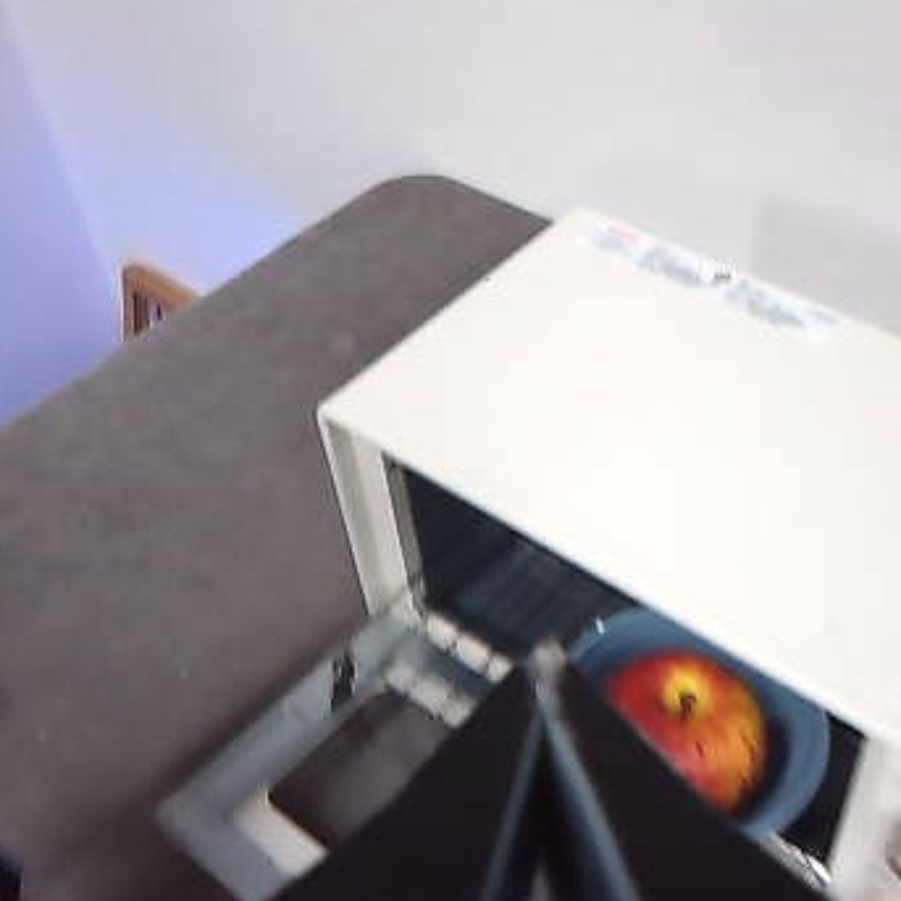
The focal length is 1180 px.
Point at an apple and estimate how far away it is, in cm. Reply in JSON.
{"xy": [681, 702], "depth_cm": 50.0}
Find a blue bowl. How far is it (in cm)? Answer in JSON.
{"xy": [799, 731], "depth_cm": 47.1}
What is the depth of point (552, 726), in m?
0.111
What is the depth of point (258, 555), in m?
0.747
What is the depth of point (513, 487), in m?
0.507
